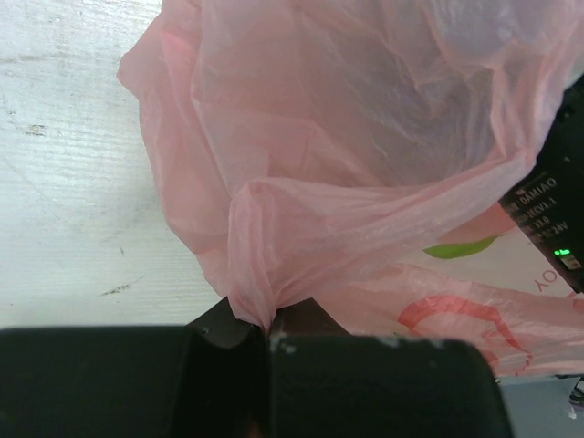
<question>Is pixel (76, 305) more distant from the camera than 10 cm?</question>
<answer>Yes.</answer>
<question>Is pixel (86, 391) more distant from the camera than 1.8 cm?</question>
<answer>Yes.</answer>
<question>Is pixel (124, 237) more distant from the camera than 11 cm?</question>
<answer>Yes.</answer>
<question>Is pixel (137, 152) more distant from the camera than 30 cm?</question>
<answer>No.</answer>
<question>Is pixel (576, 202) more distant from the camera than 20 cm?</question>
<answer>No.</answer>
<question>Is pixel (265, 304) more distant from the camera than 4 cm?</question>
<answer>Yes.</answer>
